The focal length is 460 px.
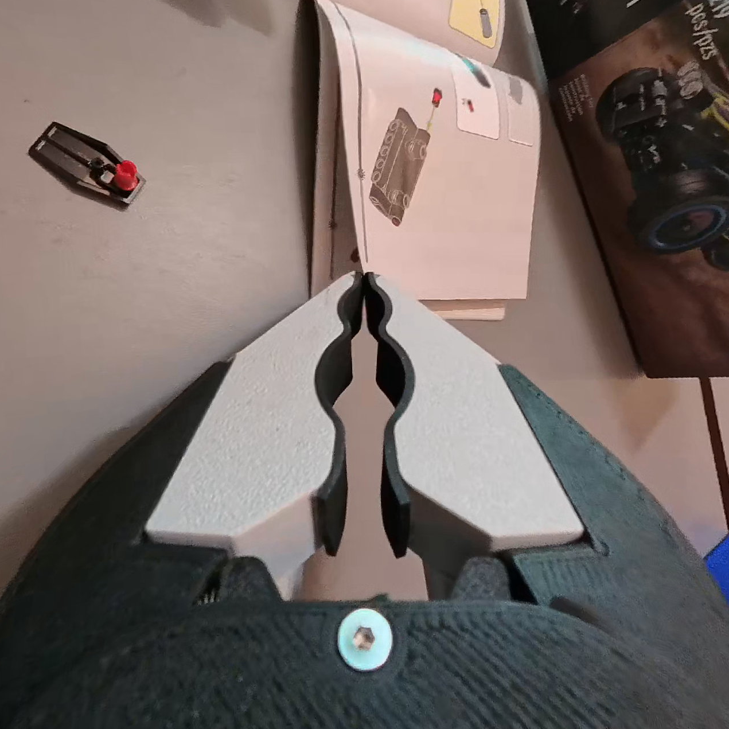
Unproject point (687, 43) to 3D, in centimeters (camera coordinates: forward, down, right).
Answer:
(20.0, -15.0, 15.0)

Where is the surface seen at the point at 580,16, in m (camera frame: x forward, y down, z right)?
(0.228, -0.187, 0.115)

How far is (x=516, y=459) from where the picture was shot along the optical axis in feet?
0.251

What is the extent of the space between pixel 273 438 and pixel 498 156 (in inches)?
7.06

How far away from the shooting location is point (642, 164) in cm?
23.7

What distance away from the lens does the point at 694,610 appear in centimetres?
5.9

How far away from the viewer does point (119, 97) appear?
13.4 cm

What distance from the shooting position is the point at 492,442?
0.079 meters

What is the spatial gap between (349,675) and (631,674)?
0.029 meters

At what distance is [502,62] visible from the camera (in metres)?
0.238

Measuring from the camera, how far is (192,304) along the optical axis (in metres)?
0.146

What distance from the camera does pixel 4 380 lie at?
119mm

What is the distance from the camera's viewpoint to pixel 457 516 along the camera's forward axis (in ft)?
0.225

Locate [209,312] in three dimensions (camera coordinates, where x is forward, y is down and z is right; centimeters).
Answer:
(14.9, -1.8, -5.1)
